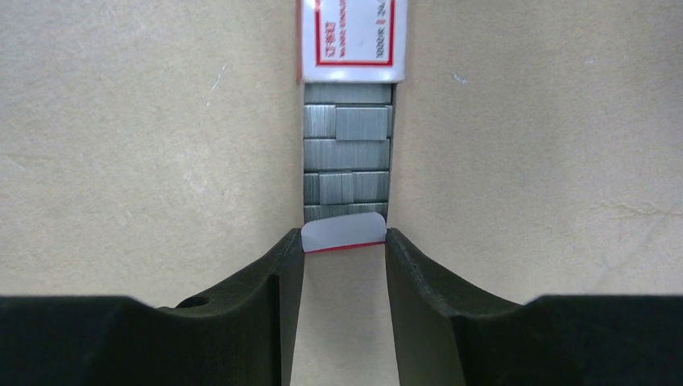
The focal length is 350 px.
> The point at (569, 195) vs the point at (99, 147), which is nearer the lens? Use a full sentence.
Measured from the camera, the closer of the point at (569, 195) and the point at (99, 147) is the point at (99, 147).
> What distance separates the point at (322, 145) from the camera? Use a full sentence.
From where the picture was taken, the point at (322, 145) is about 13.8 cm away.
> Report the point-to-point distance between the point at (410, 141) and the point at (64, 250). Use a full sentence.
The estimated distance from the point at (64, 250) to the point at (410, 141) is 15.2 cm.
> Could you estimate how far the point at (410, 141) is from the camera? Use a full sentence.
From the lens, the point at (410, 141) is about 14.9 cm away.
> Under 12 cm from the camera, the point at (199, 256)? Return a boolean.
False
